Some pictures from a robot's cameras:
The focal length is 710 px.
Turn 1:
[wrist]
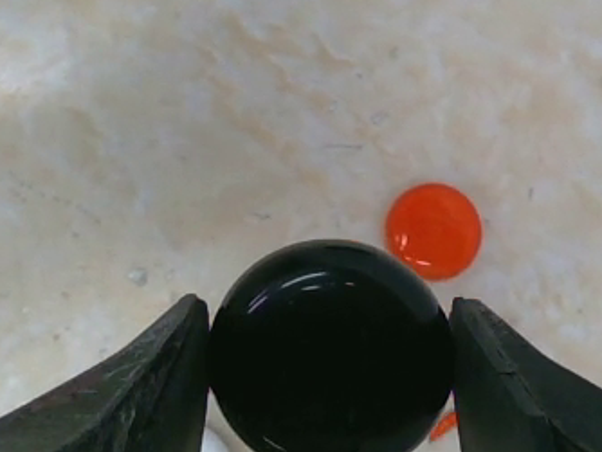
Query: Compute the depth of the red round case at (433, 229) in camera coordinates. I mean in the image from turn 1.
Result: 13.5in
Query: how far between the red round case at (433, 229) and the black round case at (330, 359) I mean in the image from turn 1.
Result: 8.7in
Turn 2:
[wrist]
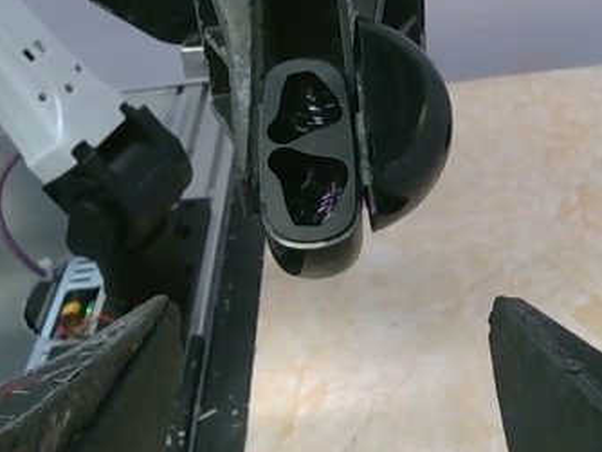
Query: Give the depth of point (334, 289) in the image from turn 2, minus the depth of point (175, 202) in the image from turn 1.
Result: 7.6in
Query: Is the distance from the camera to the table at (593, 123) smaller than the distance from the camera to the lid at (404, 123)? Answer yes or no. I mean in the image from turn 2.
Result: no
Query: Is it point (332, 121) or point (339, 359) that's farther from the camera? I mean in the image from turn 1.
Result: point (332, 121)
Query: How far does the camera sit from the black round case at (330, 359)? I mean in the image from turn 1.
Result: 5.2in
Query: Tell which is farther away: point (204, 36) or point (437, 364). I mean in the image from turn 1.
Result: point (204, 36)
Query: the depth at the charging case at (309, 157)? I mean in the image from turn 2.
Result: 5.6in
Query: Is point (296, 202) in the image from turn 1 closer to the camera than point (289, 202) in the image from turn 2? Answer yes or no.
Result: no
